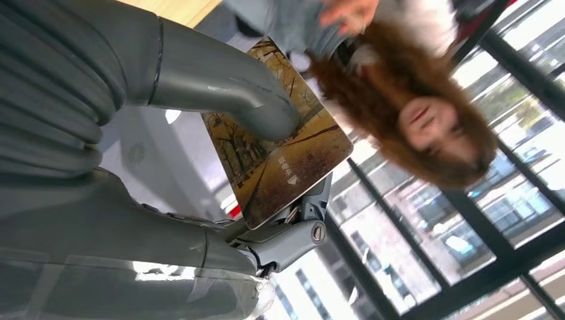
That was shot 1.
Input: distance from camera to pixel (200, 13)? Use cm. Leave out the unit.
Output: 58
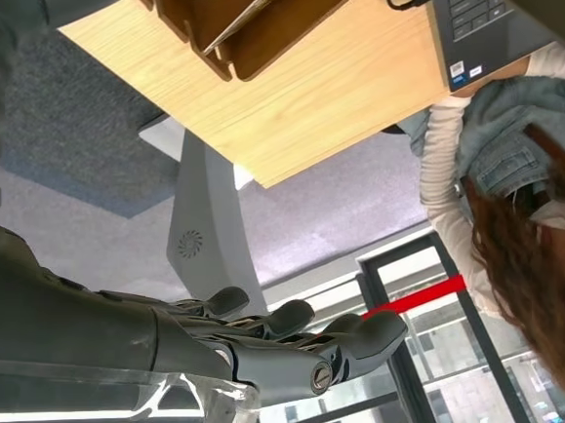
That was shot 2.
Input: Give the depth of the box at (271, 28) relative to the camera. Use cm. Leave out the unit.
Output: 27
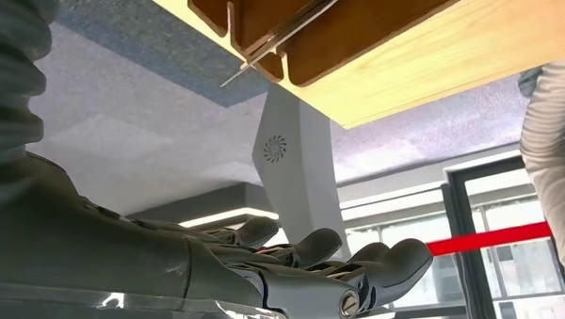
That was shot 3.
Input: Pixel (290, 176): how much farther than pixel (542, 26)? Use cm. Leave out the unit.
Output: 86
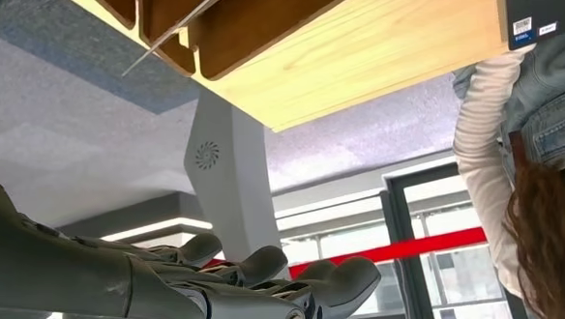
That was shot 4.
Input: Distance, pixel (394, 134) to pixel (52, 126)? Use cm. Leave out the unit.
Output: 204
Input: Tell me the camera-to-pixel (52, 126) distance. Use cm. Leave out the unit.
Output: 209
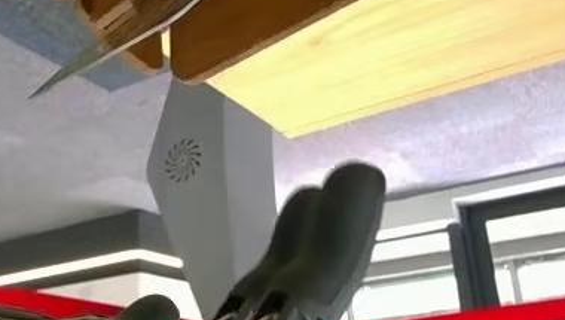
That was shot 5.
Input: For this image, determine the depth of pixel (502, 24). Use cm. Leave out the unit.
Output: 45
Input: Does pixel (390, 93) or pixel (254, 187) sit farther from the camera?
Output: pixel (254, 187)
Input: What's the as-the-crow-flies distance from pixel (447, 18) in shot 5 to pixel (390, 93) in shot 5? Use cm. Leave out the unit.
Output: 11
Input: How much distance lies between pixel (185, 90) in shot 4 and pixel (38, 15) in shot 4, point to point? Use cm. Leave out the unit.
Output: 68
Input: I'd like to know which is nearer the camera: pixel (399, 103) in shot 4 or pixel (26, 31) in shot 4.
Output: pixel (26, 31) in shot 4
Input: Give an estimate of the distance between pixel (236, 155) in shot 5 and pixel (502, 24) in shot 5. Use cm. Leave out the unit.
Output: 88
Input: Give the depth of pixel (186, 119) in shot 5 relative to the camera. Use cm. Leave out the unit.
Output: 133
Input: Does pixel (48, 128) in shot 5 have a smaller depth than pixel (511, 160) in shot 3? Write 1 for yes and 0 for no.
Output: 1
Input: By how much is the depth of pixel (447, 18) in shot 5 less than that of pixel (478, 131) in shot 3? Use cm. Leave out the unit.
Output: 224
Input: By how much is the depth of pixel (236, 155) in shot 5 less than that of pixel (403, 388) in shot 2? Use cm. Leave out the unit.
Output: 176
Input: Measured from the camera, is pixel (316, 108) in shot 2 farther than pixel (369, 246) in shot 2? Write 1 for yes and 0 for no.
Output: 0
